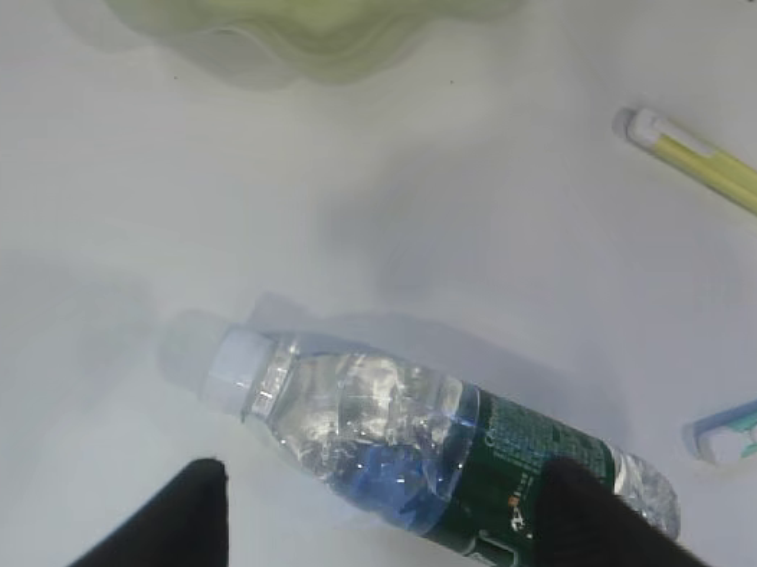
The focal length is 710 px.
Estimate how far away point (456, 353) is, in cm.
30.8
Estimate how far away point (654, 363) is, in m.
0.318
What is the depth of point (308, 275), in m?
0.304
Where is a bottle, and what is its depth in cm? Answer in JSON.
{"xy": [429, 452], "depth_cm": 24.7}
